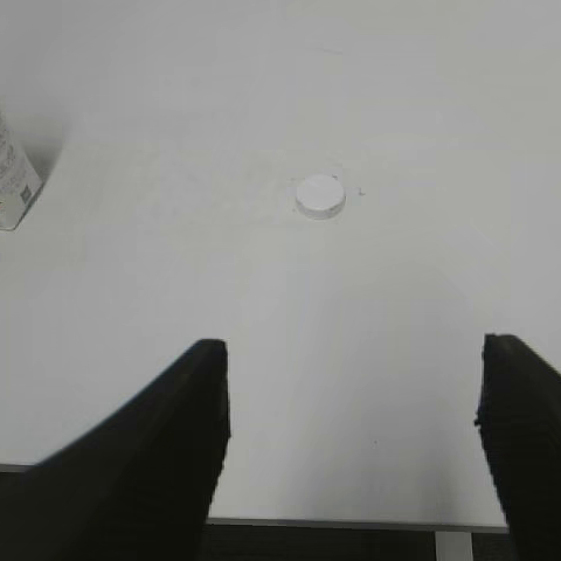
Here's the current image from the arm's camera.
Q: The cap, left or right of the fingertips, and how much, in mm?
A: Left by 23 mm.
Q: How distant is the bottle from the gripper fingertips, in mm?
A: 388 mm.
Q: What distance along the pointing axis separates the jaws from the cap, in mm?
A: 342 mm.
